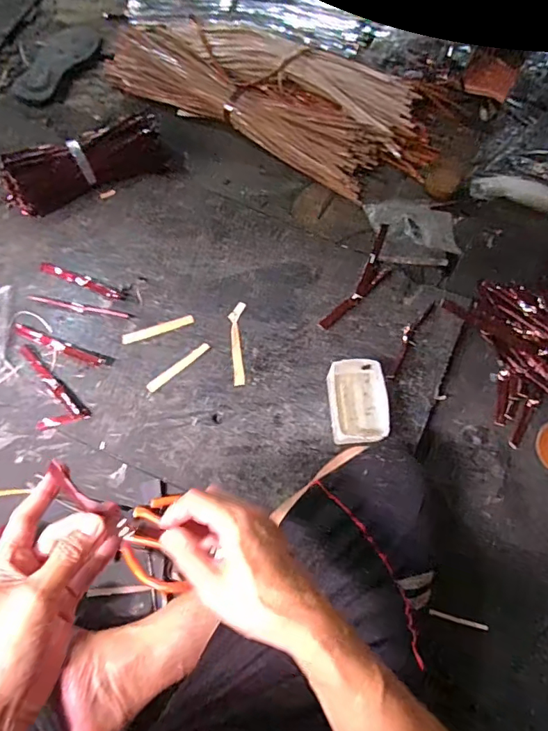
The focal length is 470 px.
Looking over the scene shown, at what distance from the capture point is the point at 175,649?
502 mm

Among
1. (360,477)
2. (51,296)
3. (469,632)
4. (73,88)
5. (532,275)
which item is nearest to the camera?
(360,477)

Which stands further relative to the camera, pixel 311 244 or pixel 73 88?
pixel 73 88

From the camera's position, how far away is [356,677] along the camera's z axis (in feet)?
1.02

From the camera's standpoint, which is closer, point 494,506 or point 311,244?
point 494,506

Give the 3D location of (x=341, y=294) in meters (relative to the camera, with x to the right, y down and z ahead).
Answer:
(0.098, -0.103, 0.690)

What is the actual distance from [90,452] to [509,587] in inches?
22.02

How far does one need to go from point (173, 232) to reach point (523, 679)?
75.1cm

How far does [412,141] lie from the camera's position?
32.95 inches

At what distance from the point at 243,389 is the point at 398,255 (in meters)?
0.32

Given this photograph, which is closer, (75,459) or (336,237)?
(75,459)

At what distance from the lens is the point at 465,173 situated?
81.2 cm

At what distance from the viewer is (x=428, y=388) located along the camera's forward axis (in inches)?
25.13

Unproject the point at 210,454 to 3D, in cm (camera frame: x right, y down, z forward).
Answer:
(-8.2, 11.5, 60.8)

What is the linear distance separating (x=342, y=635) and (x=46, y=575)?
204mm

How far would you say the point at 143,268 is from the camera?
0.70m

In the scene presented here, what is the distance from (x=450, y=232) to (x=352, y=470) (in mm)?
482

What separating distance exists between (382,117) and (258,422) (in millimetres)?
597

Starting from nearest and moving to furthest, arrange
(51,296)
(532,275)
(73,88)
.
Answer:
(51,296) < (532,275) < (73,88)

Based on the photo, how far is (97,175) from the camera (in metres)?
0.74

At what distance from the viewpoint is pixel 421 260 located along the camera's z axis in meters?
0.74

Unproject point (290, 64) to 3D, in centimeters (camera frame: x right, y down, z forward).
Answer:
(2.9, -53.5, 84.4)

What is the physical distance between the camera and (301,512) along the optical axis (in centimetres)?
50.1
